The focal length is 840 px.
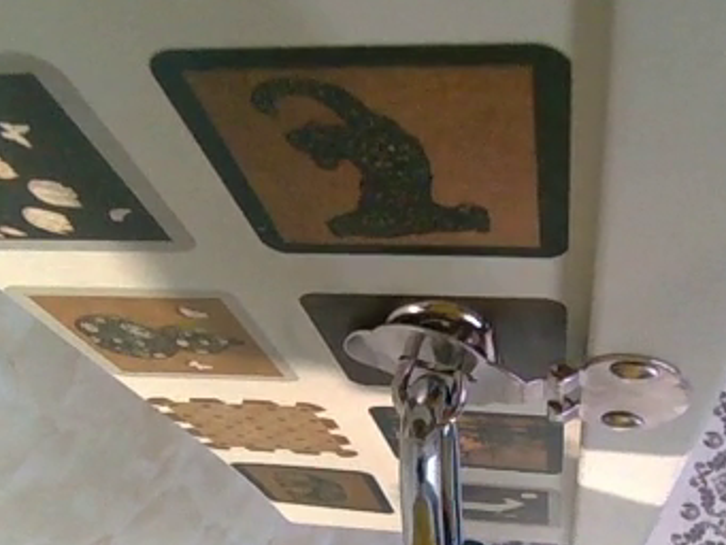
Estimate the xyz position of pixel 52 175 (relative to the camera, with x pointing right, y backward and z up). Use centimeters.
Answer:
(-2.5, -7.0, 0.8)

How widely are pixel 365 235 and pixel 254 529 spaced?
0.271 meters

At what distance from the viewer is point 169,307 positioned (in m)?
0.089

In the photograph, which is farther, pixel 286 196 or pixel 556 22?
pixel 286 196

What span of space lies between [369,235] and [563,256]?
0.016 metres

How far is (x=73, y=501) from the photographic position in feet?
0.690

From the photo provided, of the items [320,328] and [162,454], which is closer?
[320,328]

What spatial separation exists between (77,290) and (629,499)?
0.078m

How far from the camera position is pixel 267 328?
0.089 m

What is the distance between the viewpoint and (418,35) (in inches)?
1.91

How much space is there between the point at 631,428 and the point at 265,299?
43 millimetres

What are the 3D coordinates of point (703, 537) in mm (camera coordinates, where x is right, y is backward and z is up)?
(268, -628, -209)

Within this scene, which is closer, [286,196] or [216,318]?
[286,196]

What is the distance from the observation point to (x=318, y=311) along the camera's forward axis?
0.083 m

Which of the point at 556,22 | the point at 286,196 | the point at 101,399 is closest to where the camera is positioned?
the point at 556,22

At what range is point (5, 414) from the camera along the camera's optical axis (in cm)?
18.0

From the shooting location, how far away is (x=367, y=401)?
10.3 centimetres

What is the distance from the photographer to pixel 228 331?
0.091 metres

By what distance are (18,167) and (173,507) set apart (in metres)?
0.205

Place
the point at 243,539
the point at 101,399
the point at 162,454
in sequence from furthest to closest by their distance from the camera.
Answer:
the point at 243,539 → the point at 162,454 → the point at 101,399

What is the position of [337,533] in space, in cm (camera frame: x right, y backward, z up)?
(-1.2, -41.0, -12.9)

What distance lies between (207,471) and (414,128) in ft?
0.762

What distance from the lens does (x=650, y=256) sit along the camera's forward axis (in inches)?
2.45
